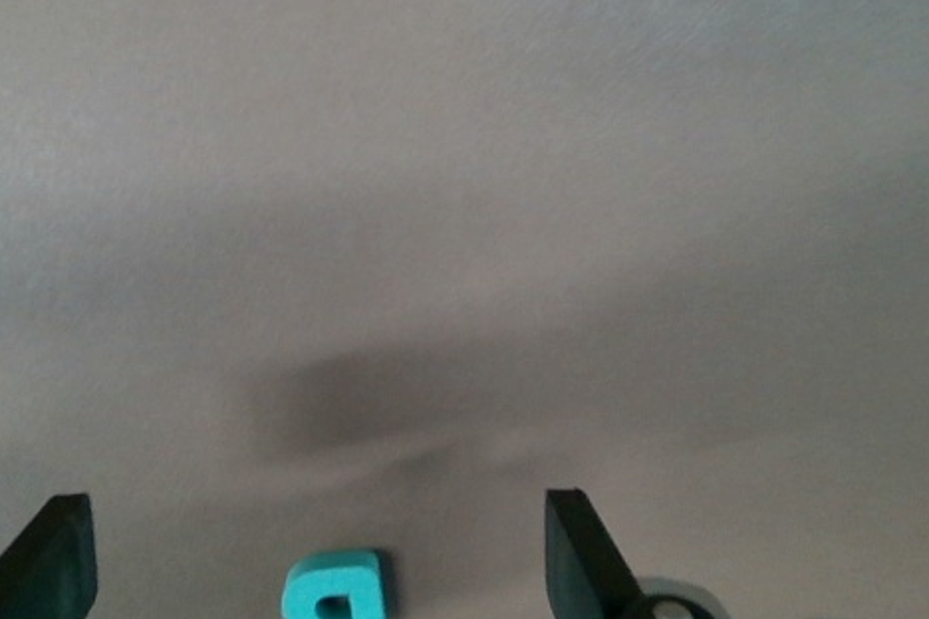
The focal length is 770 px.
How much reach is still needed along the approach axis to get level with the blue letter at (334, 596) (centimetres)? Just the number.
2.7
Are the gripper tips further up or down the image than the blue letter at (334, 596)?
Up
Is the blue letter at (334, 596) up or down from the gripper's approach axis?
down
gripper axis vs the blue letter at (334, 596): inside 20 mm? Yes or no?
No
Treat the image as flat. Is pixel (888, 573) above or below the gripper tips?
Below
